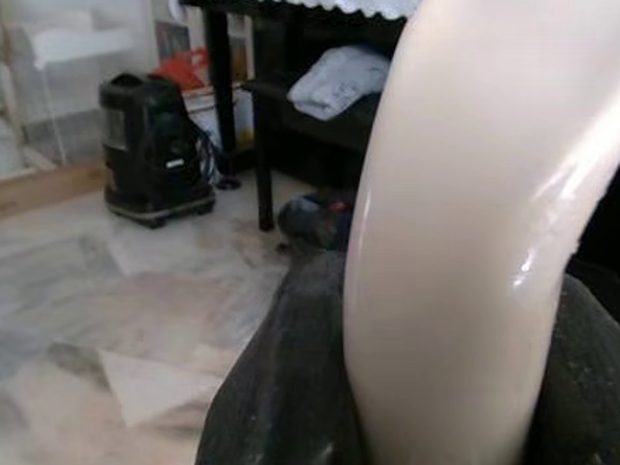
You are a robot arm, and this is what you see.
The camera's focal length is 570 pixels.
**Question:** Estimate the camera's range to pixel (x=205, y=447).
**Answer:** about 60 mm

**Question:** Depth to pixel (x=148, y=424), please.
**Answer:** about 1038 mm

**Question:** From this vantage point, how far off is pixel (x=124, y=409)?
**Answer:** about 1068 mm

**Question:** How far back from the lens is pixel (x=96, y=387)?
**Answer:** about 1117 mm

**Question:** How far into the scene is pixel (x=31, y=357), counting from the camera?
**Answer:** about 1192 mm

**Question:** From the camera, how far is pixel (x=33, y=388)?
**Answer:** about 1114 mm

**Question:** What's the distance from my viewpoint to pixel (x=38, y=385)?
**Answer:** about 1121 mm

